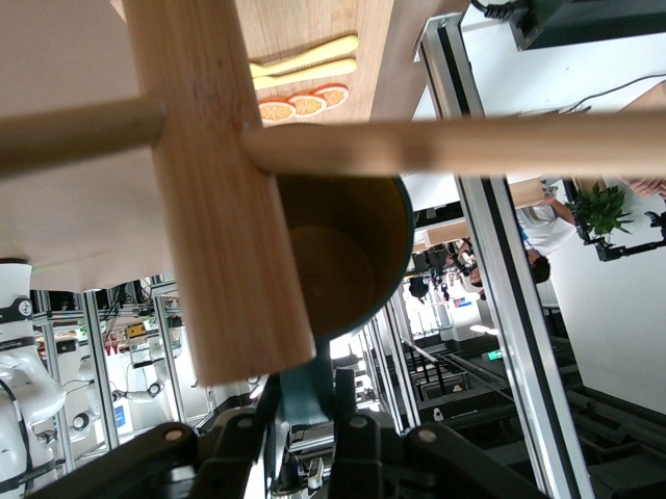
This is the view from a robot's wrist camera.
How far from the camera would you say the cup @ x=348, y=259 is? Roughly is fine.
0.17 m
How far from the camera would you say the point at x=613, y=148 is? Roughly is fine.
0.06 m
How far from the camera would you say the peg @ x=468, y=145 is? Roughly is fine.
0.07 m
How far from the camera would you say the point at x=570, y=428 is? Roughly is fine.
0.40 m
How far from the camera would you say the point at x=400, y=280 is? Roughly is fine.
0.14 m
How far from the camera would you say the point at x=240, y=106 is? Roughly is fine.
0.08 m
